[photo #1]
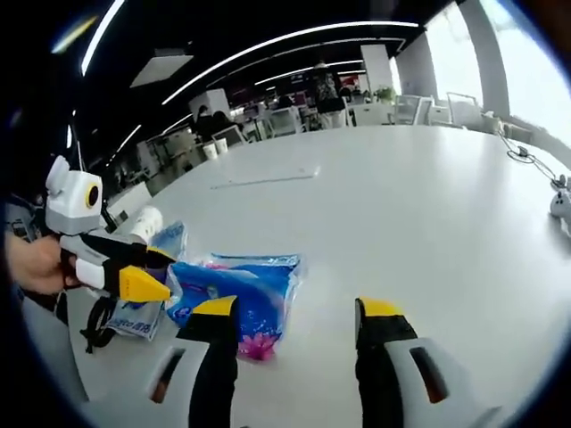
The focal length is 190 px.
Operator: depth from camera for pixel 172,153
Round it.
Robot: 178 inches
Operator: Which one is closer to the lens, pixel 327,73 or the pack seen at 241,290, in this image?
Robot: the pack seen at 241,290
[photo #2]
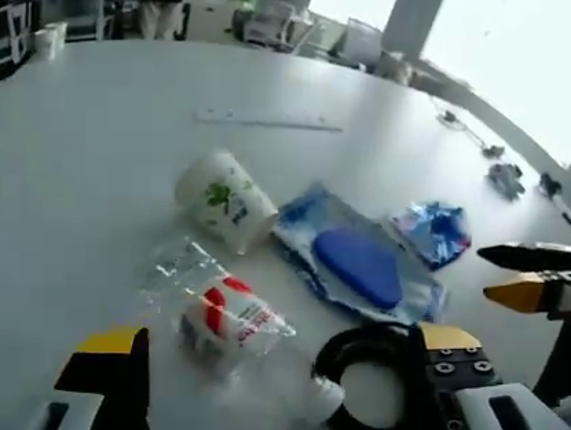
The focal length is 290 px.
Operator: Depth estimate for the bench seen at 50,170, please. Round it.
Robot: 10 inches
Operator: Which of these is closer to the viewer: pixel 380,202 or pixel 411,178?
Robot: pixel 380,202
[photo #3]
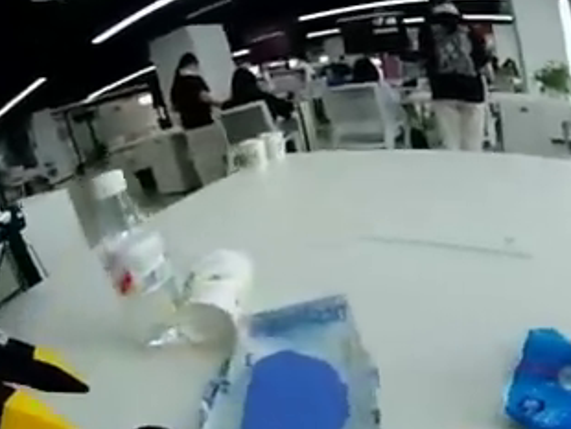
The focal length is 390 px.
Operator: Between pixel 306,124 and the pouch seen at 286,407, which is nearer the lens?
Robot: the pouch seen at 286,407
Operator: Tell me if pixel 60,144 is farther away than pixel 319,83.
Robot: yes
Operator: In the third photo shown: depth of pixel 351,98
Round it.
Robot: 117 inches
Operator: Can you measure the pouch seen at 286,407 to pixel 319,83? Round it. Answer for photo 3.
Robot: 141 inches
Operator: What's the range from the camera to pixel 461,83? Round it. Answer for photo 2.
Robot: 79 inches
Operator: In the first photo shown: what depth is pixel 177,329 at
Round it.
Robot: 6 inches
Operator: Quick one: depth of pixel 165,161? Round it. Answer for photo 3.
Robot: 178 inches
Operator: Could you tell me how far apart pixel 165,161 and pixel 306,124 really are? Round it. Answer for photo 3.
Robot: 72 inches
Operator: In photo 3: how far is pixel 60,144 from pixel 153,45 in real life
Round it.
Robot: 83 inches
